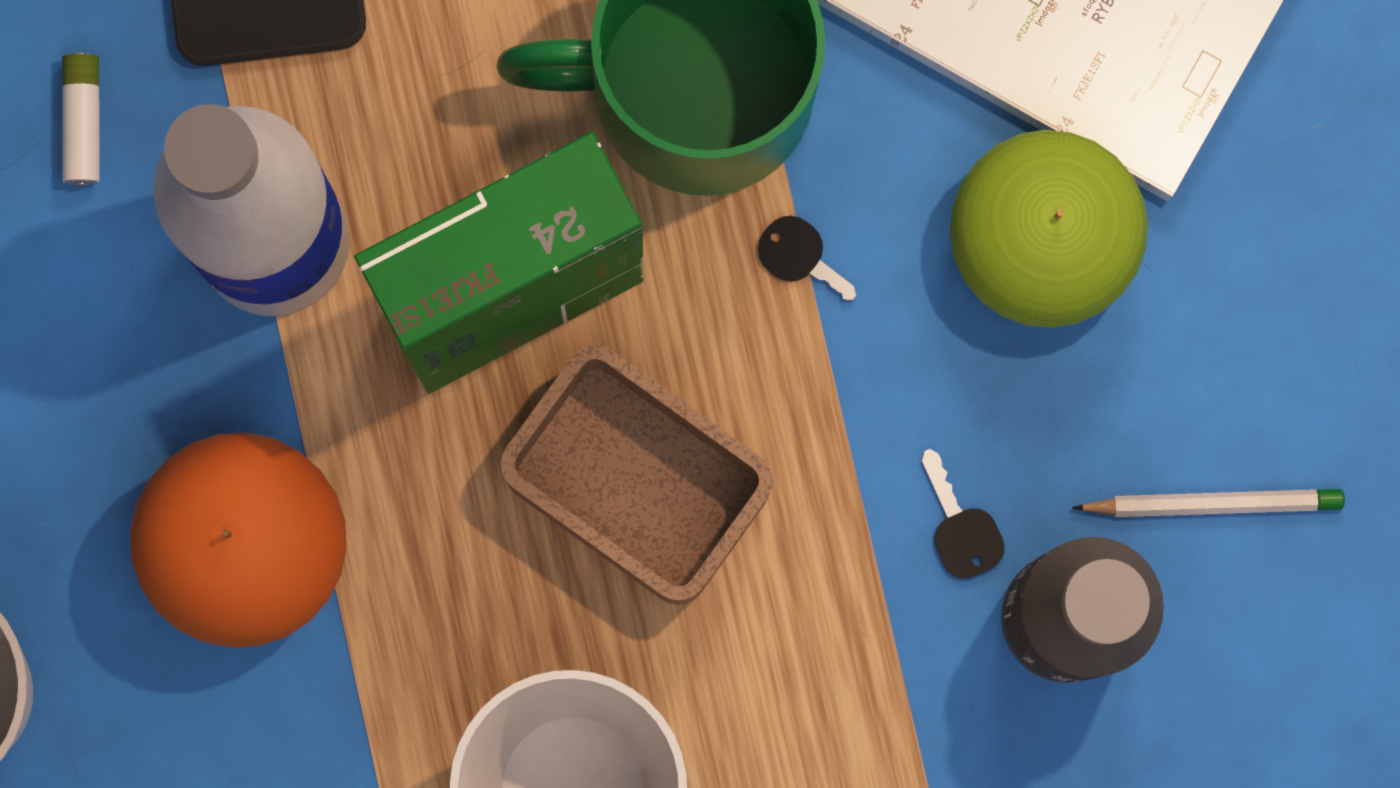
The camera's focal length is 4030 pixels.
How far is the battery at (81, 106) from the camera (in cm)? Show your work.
True size ~ 5.2 cm
Opposite edges: (81, 53), (81, 186)
Size in the image = 186 - 53 = 133 px
Distance = focal length * true size / size in the image = 4030 * 5.2 / 133 = 157.6 cm
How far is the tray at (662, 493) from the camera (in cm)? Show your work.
True size ~ 9.2 cm
Opposite edges: (538, 404), (734, 544)
Size in the image = sqrt((734 - 538)**2 + (544 - 404)**2) = 241 px
Distance = focal length * true size / size in the image = 4030 * 9.2 / 241 = 153.8 cm
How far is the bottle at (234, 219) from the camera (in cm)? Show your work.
True size ~ 5.9 cm
Opposite edges: (188, 260), (313, 153)
Size in the image = sqrt((313 - 188)**2 + (260 - 153)**2) = 165 px
Distance = focal length * true size / size in the image = 4030 * 5.9 / 165 = 144.1 cm
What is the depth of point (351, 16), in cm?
158.1
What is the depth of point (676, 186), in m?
1.57
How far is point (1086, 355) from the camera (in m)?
1.58
